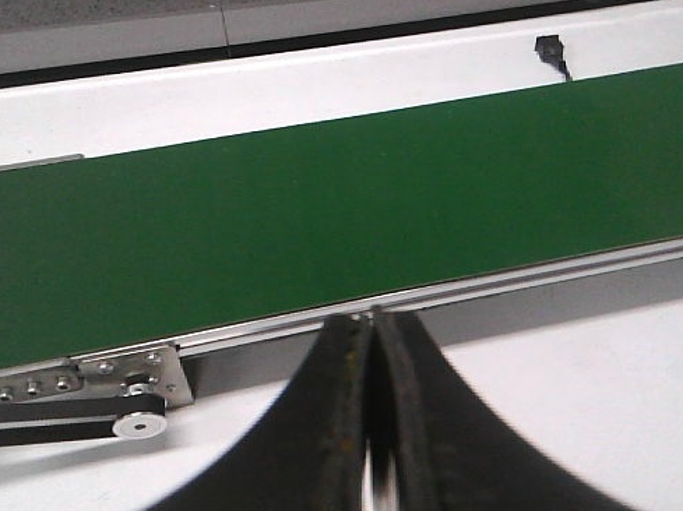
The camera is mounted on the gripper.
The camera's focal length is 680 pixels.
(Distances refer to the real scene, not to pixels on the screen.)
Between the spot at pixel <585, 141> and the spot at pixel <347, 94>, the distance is 23cm.
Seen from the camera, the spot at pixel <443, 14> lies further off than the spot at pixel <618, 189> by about 21cm.
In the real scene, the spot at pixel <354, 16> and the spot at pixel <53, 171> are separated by 31cm, point to point.
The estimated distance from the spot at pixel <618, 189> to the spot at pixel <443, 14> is 29cm.
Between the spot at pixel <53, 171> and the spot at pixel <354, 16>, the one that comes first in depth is the spot at pixel <53, 171>.
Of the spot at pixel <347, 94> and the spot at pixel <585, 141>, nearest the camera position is the spot at pixel <585, 141>.
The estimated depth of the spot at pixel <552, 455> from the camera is 39cm.
